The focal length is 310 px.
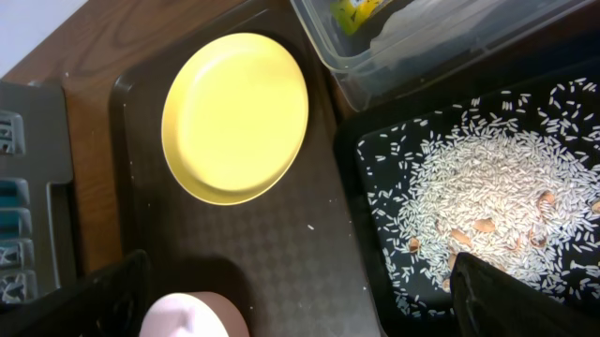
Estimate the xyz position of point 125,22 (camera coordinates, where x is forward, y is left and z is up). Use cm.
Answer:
(43.4, 24.8, 20.8)

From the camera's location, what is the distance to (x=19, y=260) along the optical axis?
14.29 inches

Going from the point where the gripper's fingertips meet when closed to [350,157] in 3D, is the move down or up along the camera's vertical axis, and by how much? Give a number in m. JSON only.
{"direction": "up", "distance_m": 0.044}

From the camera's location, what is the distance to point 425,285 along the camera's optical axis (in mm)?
250

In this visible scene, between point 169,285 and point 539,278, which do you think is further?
point 169,285

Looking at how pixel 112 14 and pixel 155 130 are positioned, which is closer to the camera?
pixel 155 130

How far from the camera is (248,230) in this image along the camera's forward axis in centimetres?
32.0

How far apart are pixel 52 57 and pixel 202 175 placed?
1.260 feet

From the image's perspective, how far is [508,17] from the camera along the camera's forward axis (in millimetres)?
237

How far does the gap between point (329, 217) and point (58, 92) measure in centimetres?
47.3

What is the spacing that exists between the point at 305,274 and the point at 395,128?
160mm

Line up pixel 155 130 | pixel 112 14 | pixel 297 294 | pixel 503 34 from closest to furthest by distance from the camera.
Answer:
pixel 503 34
pixel 297 294
pixel 155 130
pixel 112 14

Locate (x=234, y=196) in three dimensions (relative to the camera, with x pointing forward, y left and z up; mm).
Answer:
(325, 67, -31)

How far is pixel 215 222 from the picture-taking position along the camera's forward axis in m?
0.338

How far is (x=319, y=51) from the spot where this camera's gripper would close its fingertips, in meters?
0.155

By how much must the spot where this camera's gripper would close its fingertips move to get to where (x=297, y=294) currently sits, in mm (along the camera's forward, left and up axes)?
(197, -1, -88)

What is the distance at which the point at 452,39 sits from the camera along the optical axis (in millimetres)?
244

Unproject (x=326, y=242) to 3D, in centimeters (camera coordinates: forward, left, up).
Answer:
(28.5, -2.8, -7.1)

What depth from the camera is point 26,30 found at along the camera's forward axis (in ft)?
1.607

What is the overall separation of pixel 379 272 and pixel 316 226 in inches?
2.74

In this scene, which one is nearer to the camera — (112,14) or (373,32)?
(373,32)

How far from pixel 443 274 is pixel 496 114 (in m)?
0.136

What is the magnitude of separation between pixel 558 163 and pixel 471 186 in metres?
0.060

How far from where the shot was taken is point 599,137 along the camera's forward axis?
215 millimetres

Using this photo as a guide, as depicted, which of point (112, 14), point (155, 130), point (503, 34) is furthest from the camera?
point (112, 14)

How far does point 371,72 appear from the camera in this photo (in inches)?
9.71

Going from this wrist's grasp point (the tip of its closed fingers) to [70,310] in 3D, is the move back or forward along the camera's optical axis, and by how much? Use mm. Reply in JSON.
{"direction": "back", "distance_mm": 31}
